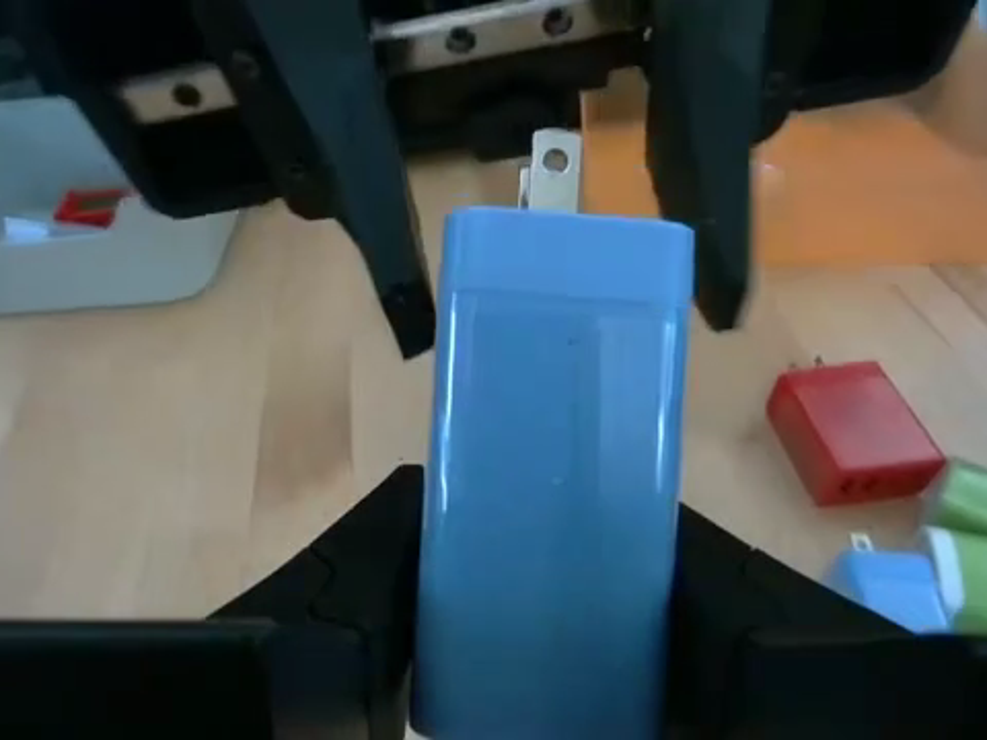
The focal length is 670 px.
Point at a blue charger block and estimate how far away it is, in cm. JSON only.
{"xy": [566, 284], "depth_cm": 6.9}
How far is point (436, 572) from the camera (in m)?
0.069
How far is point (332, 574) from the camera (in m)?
0.068
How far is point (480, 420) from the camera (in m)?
0.069
